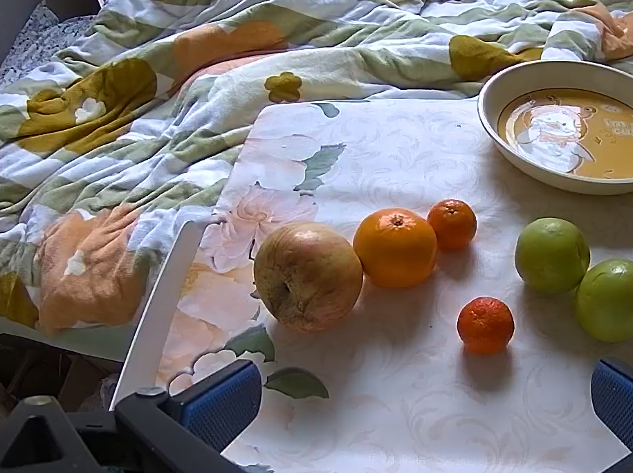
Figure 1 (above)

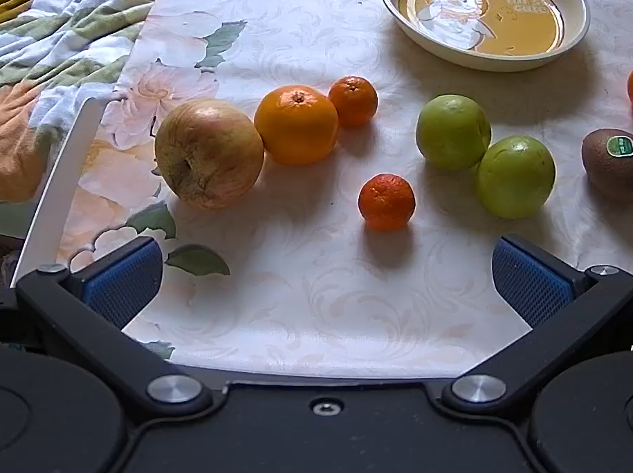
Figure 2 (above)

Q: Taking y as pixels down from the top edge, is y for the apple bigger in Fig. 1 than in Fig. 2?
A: yes
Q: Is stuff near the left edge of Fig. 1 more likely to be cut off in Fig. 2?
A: yes
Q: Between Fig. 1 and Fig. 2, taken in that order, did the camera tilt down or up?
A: down
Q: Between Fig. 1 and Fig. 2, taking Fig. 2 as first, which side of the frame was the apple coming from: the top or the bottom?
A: the top
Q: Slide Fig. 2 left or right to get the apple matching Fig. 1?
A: right
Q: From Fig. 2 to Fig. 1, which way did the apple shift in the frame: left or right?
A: right
